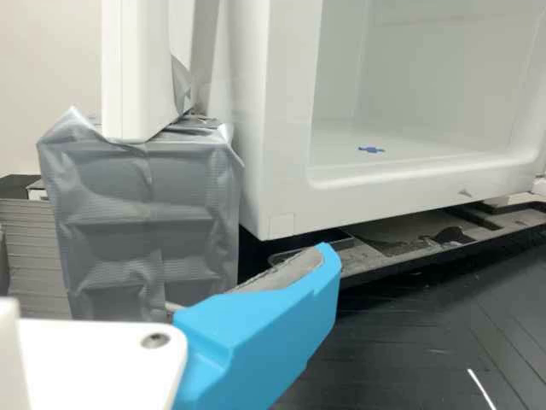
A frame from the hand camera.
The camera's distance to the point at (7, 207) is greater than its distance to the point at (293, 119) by 0.156 m.
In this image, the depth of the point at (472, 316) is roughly 0.259 m.
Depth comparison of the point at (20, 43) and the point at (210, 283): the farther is the point at (20, 43).
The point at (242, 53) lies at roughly 0.218 m from the camera.
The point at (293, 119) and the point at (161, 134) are 0.076 m apart.
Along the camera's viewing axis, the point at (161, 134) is 0.195 m out.
